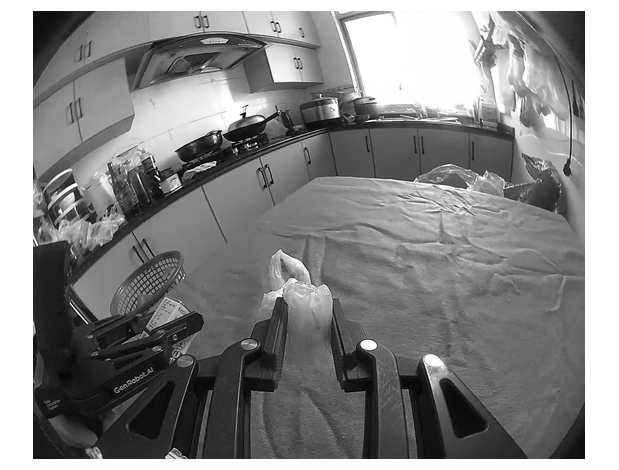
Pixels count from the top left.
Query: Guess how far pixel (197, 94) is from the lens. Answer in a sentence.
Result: I'd say 43.0 inches.
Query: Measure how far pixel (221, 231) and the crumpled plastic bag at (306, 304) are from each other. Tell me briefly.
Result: Roughly 39.9 inches in a straight line.
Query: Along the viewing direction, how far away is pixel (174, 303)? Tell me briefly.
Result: About 6.3 inches.
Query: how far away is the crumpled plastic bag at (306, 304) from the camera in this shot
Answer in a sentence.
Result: The crumpled plastic bag at (306, 304) sits about 4.3 inches away.
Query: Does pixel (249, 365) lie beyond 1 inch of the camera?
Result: yes
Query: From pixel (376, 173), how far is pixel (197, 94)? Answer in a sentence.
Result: I'd say 59.7 inches.
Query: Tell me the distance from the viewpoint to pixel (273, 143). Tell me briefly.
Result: 45.9 inches from the camera.
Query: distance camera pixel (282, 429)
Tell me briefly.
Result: 4.7 inches from the camera.
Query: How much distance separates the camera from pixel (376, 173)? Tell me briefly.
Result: Approximately 59.5 inches.
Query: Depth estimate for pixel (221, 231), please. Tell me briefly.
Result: About 40.2 inches from the camera.
